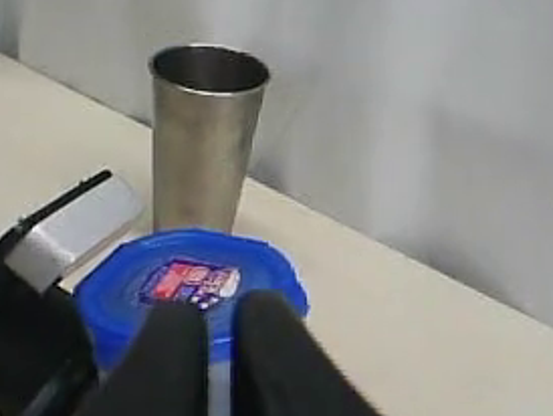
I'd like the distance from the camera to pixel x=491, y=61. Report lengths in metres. 0.710 metres
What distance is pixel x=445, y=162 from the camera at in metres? 0.775 metres
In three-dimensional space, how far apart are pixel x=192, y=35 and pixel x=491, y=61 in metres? 0.276 metres
